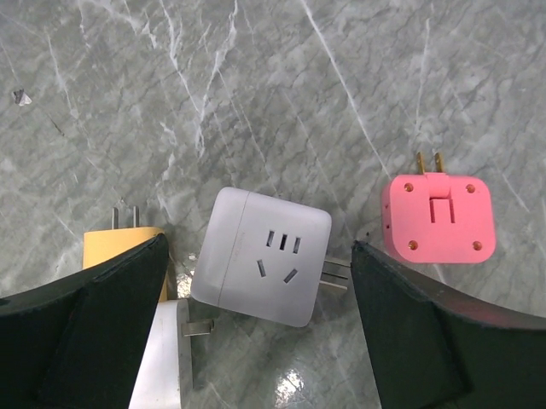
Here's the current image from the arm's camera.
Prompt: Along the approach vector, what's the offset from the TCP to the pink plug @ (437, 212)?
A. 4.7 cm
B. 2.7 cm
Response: A

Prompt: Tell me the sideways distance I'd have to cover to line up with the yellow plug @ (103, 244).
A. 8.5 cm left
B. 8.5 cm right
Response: A

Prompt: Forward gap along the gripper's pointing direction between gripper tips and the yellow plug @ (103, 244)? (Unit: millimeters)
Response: 16 mm

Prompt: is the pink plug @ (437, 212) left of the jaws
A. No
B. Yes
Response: A

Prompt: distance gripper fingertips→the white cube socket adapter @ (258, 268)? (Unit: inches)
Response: 0.5 in

